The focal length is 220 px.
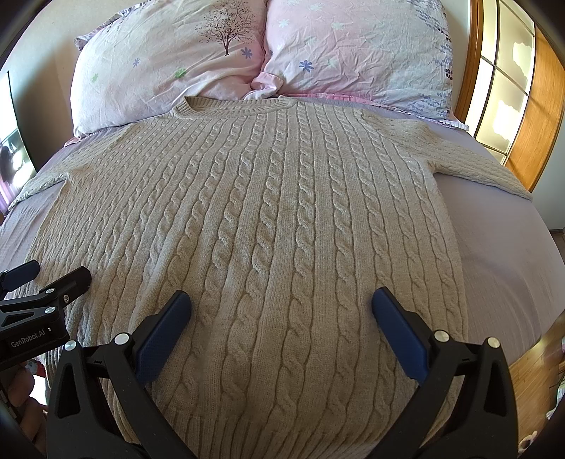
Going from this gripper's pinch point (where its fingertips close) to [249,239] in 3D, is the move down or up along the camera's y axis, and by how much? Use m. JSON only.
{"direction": "up", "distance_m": 0.030}

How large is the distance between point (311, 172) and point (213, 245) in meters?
0.11

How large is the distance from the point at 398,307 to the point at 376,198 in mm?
103

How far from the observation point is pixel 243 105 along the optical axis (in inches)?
12.89

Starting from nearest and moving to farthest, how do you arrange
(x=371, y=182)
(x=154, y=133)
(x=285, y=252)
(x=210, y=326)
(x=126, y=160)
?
(x=210, y=326)
(x=285, y=252)
(x=371, y=182)
(x=126, y=160)
(x=154, y=133)

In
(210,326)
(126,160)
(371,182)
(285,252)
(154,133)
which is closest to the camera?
(210,326)

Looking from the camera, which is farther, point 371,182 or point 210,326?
point 371,182

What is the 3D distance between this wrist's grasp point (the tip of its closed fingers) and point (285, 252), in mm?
23

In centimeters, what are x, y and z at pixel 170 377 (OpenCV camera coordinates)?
(-5.8, 7.6, 8.2)

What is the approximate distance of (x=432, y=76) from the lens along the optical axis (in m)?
0.27

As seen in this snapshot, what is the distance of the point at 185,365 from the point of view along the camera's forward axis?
0.09 meters

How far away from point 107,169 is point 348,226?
0.974 ft

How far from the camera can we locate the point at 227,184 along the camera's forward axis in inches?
6.91

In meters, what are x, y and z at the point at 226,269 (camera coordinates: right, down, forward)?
(-0.032, 0.024, 0.124)

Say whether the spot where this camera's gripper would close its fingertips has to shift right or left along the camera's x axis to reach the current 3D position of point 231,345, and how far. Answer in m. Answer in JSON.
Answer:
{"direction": "left", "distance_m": 0.026}

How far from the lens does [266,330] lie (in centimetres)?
10.2

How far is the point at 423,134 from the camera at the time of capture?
24.8cm

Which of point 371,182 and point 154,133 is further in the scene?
point 154,133

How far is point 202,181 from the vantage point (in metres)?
0.18

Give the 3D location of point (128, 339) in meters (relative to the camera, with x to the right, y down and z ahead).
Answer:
(-0.059, 0.042, 0.060)

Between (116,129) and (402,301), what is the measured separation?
56.2 cm

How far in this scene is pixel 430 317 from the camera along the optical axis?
9.9cm

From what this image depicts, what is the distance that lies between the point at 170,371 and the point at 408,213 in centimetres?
19.4

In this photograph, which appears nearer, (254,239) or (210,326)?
(210,326)

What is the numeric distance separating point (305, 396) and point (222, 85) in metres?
0.44

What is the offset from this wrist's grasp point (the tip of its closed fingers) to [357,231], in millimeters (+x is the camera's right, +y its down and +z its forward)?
(51, -36, 14)

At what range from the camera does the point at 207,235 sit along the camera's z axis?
14.1 cm
